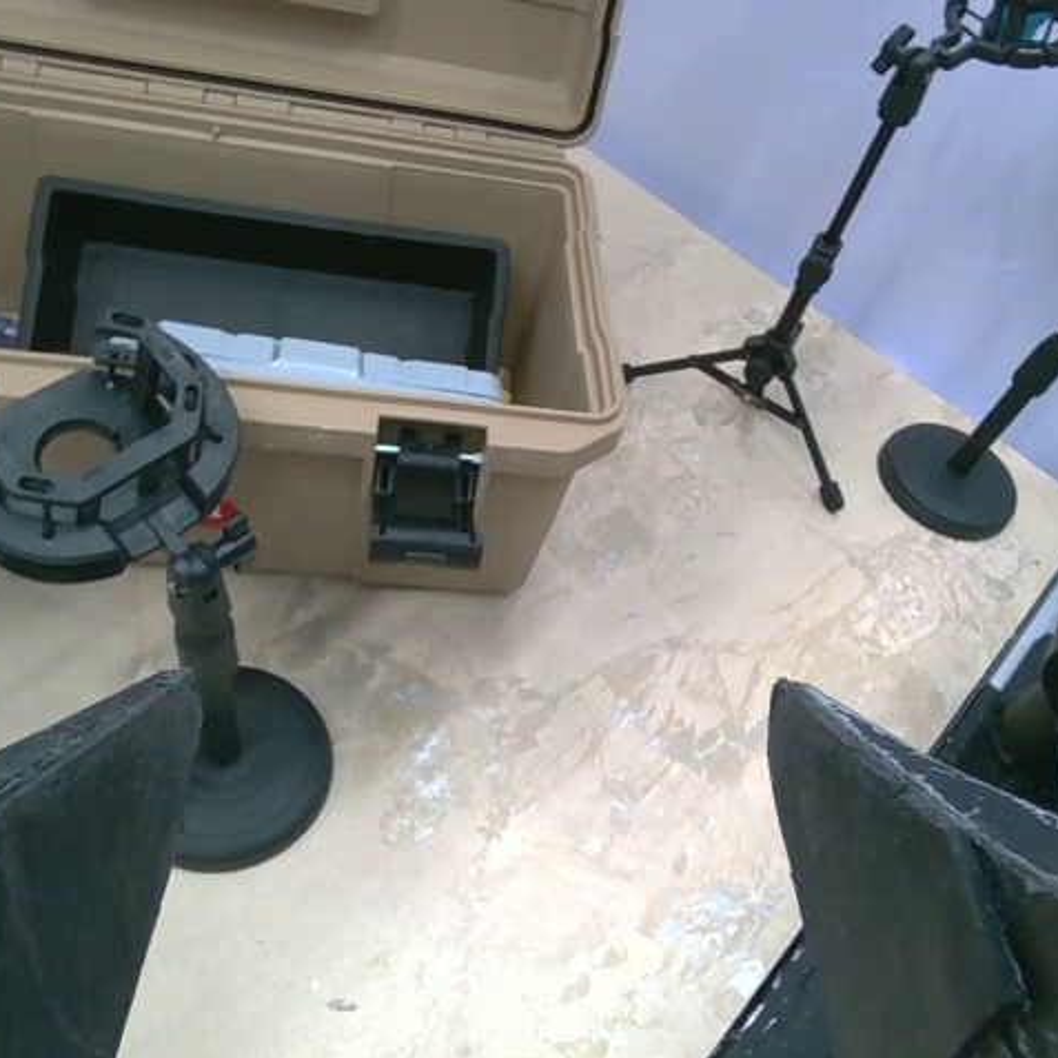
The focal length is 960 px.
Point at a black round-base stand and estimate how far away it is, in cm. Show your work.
Position in the image: (961, 504)
Opposite edges: (887, 439), (1006, 524)
Span in pixels = √((1006 - 887)² + (524 - 439)²) = 146 px
Real span ≈ 10.8 cm
Depth = focal length × real span / span in pixels = 960 × 10.8 / 146 = 71.0 cm
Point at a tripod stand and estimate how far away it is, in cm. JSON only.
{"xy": [766, 353], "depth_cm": 69.6}
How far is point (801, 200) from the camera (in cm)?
84.0
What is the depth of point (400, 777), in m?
0.51
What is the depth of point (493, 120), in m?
0.58
